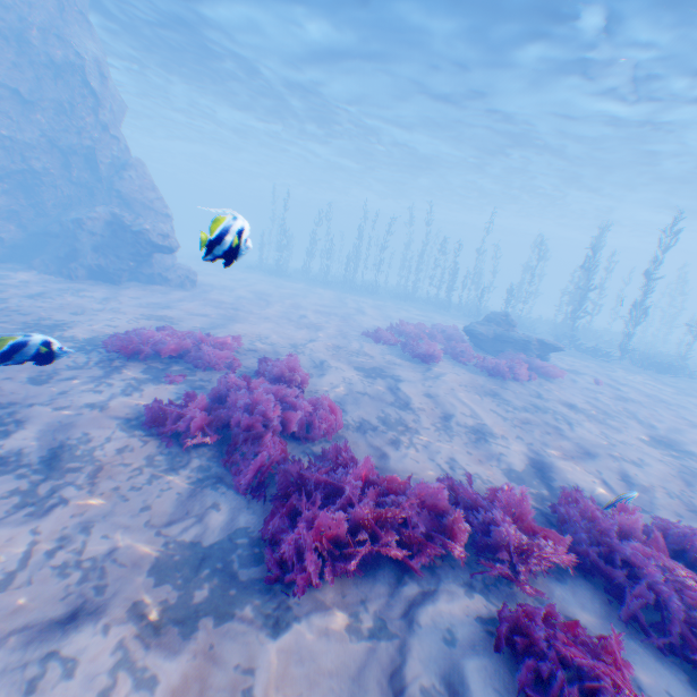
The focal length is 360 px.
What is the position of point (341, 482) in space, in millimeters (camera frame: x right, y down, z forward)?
(-79, 1576, 4254)

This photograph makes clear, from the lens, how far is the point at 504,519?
433cm

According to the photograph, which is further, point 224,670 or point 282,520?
point 282,520

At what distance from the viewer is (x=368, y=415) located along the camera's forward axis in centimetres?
765

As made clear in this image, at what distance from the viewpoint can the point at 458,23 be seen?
1457 cm

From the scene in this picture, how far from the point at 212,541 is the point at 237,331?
30.0 feet

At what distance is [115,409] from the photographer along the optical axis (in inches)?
241

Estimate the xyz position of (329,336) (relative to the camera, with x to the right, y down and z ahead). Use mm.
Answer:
(-742, -473, 14071)

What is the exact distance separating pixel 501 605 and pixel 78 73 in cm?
2406

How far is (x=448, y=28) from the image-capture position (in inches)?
592

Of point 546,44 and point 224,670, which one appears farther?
point 546,44

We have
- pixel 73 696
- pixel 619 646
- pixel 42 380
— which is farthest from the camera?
pixel 42 380

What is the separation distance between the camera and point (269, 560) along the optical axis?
139 inches

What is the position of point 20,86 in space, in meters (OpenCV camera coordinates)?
(-13.99, -11.18, 15.80)

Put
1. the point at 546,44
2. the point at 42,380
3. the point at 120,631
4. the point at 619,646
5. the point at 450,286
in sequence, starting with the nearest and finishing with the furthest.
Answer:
1. the point at 120,631
2. the point at 619,646
3. the point at 42,380
4. the point at 546,44
5. the point at 450,286

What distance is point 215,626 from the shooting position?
3.05 metres

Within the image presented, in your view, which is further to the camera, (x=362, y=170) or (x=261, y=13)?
(x=362, y=170)

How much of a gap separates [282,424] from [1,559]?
3550 mm

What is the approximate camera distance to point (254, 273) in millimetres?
32117

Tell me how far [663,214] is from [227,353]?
156ft

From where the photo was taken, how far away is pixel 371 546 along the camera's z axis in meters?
3.78

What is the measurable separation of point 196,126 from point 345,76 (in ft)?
77.3

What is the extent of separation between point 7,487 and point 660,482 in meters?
10.4
